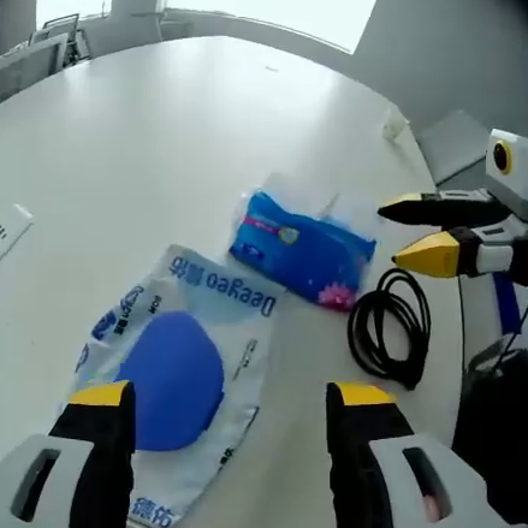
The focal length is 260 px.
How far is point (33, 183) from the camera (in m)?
0.253
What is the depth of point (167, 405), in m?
0.157
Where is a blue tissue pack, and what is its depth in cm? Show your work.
Location: (318, 259)
Opposite edges: (286, 286), (315, 219)
Apparent span = √((315 − 286)² + (286 − 219)²) = 73 px
Actual span ≈ 7.2 cm
Depth = focal length × actual span ÷ apparent span = 260 × 7.2 ÷ 73 = 25.6 cm
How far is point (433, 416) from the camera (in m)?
0.192
